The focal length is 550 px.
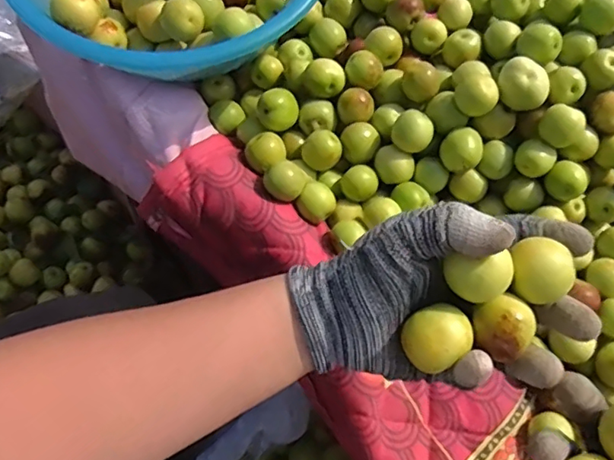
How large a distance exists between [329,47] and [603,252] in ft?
0.979

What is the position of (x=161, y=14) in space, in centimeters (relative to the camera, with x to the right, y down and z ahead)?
(-11.8, -17.6, 44.1)

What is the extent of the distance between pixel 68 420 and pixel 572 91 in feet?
1.372

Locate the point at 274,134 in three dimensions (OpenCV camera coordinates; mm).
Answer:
(-27, -82, 464)

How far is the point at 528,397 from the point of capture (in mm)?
437

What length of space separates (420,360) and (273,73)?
0.316 metres

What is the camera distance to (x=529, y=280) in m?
0.282

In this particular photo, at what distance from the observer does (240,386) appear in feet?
0.973

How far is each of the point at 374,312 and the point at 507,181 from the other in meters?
0.242

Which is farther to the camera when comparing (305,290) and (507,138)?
(507,138)

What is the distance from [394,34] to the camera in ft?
1.569

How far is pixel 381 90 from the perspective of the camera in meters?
0.474

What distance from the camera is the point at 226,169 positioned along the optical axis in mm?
455

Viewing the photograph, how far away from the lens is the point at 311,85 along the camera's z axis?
46.6cm

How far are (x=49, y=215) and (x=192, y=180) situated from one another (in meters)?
0.431

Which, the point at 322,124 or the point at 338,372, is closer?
the point at 338,372

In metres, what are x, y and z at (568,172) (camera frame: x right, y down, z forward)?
(0.211, -0.046, 0.434)

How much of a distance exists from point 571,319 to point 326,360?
5.14 inches

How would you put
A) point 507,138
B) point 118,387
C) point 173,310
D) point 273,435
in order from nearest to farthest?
point 118,387 < point 173,310 < point 507,138 < point 273,435

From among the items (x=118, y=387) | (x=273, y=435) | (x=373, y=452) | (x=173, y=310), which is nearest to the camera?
(x=118, y=387)

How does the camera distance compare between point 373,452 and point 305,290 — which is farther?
point 373,452

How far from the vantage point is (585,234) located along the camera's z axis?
0.949 ft

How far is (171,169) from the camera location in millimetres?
459
